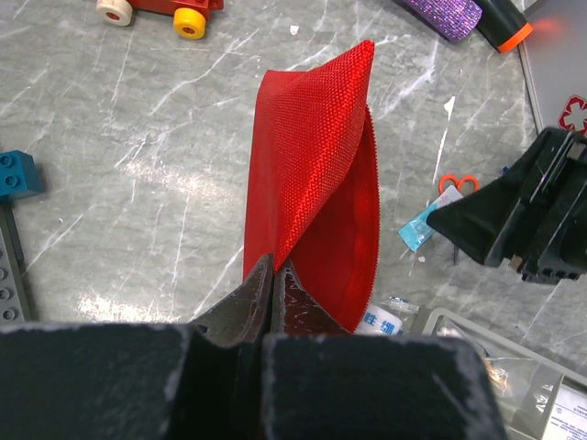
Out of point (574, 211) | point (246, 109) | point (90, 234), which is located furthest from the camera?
point (246, 109)

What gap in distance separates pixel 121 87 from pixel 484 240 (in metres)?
0.329

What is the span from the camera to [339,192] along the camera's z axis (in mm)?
171

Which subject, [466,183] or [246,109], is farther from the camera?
[466,183]

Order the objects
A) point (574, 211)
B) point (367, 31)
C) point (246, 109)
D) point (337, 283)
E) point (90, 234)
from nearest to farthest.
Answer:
point (337, 283) → point (574, 211) → point (90, 234) → point (246, 109) → point (367, 31)

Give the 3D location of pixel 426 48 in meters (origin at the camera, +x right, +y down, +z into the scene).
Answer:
(0.141, -0.182, 0.372)

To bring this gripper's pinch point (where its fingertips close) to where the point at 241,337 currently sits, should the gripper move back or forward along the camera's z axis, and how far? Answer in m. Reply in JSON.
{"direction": "back", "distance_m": 0.079}

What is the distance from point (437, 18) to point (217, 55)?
0.714ft

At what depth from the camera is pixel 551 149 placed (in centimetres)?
22.5

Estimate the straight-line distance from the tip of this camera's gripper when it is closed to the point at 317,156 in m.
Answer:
0.051

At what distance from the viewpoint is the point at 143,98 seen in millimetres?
321

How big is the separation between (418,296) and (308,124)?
0.277 m

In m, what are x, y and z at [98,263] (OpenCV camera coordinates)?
(-0.166, 0.035, 0.306)

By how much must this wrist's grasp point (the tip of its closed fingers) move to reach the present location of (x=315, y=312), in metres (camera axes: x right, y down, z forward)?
(0.012, 0.004, -0.061)

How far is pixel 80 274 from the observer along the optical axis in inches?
11.93

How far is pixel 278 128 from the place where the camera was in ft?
0.472

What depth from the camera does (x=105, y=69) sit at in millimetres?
317

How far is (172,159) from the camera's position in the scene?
1.055 ft

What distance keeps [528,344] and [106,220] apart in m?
0.430

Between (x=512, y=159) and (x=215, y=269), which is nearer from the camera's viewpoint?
(x=215, y=269)

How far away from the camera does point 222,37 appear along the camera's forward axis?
0.336 meters

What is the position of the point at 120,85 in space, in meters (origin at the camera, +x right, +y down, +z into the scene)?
(-0.153, -0.122, 0.318)

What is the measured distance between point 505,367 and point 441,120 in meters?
0.259

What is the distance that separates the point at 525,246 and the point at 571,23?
0.238 meters

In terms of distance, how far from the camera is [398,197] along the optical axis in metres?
0.355

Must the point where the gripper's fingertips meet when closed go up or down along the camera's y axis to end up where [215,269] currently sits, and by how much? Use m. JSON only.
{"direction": "down", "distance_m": 0.024}

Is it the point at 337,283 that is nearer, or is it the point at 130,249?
the point at 337,283
